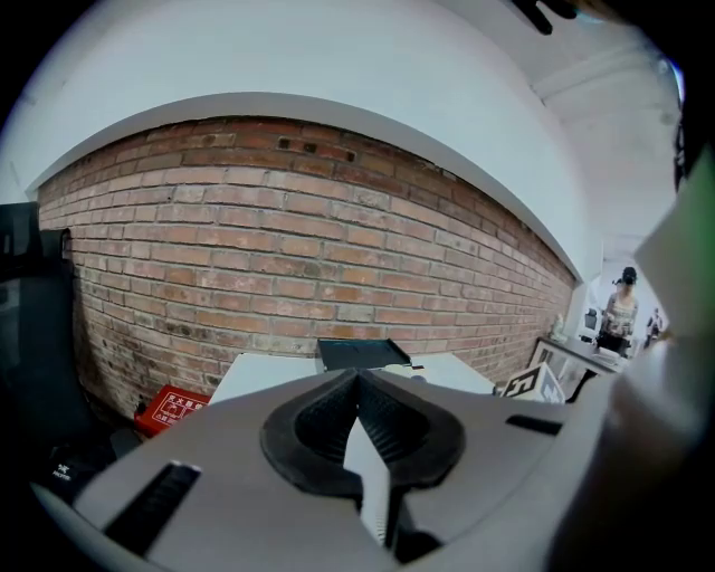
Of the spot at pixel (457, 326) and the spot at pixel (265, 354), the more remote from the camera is the spot at pixel (457, 326).
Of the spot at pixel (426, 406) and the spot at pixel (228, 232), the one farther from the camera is the spot at pixel (228, 232).
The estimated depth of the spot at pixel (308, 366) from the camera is 46.5 centimeters.
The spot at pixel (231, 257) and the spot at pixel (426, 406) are 52.4 centimeters apart.
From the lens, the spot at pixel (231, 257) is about 40.1 centimeters away.
